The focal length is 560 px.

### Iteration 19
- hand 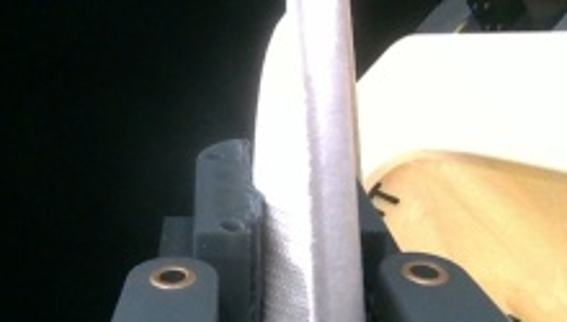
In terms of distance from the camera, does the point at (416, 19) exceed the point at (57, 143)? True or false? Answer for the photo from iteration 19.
True.
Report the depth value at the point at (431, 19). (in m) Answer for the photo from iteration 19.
Measured from the camera, the point at (431, 19) is 1.609 meters away.

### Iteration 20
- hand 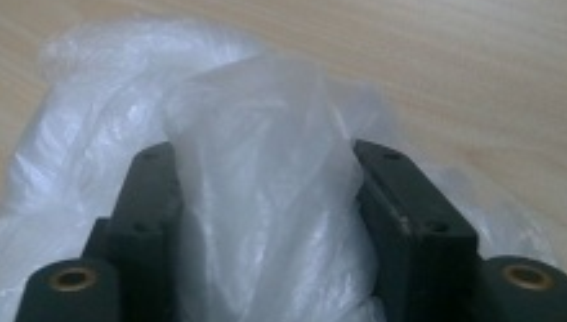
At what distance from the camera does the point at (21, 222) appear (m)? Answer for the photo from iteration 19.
The distance between the camera and the point at (21, 222) comes out to 1.148 meters.
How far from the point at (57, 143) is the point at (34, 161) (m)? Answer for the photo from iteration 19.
The straight-line distance between the point at (34, 161) and the point at (57, 143) is 0.061 meters.
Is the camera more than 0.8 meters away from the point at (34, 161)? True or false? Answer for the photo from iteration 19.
True.
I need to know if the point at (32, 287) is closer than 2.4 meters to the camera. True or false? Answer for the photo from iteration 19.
True.
